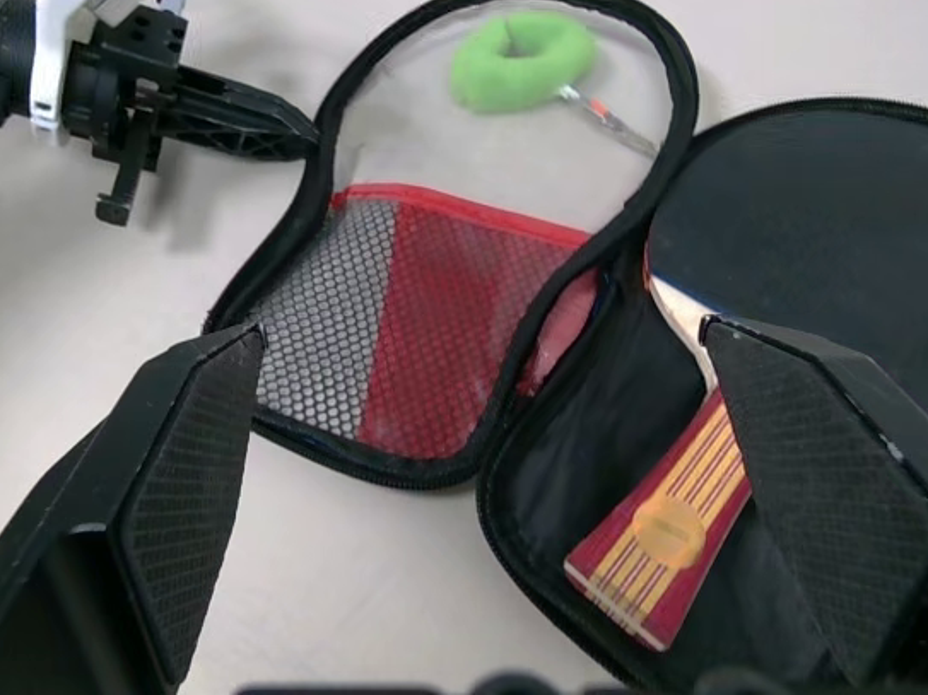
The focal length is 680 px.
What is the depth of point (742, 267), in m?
0.263
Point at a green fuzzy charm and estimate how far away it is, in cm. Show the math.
Pixel: (513, 64)
Edges: (452, 80), (593, 40)
Span in pixels = √((593 − 452)² + (80 − 40)²) = 147 px
Real span ≈ 7.7 cm
Depth = focal length × real span / span in pixels = 680 × 7.7 / 147 = 35.6 cm
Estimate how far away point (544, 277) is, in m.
0.268
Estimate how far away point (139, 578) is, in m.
0.063
